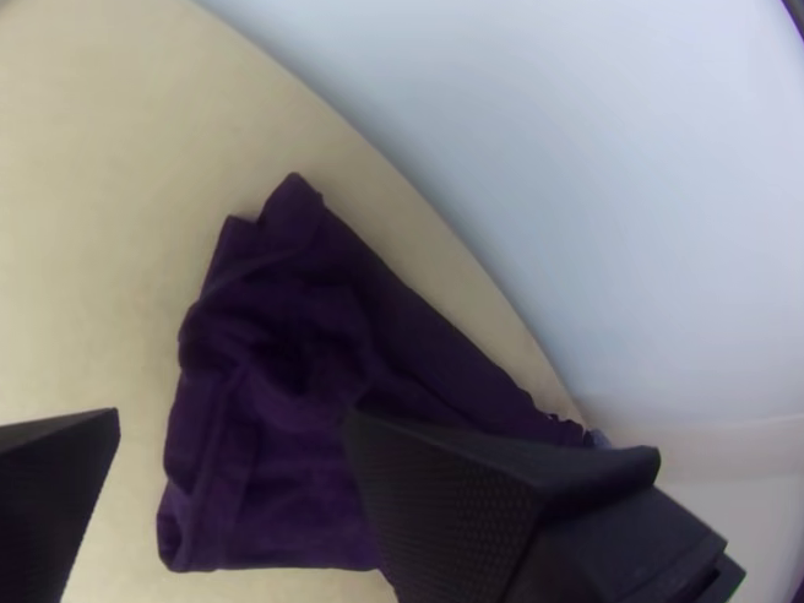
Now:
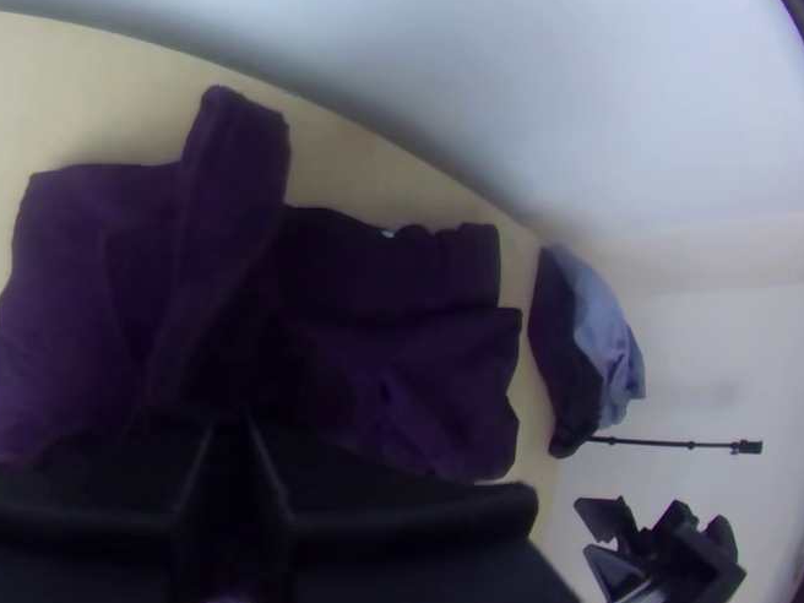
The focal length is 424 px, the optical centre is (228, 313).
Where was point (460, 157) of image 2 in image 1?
[552, 349]
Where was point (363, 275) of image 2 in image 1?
[525, 436]
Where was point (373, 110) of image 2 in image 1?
[515, 304]
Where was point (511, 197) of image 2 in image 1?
[571, 385]
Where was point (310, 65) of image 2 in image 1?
[496, 263]
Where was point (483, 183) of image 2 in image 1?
[557, 370]
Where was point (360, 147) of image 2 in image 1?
[525, 343]
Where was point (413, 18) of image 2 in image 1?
[578, 256]
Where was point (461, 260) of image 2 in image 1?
[562, 435]
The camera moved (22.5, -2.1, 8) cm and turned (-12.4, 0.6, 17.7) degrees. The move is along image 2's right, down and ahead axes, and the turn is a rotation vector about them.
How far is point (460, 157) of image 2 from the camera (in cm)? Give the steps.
In image 1: (552, 349)
Lens distortion: too large to triangulate
Depth by eye ≈ 51.2 cm
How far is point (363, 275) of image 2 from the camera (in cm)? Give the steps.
In image 1: (525, 436)
Lens distortion: too large to triangulate
Depth by eye ≈ 28.0 cm
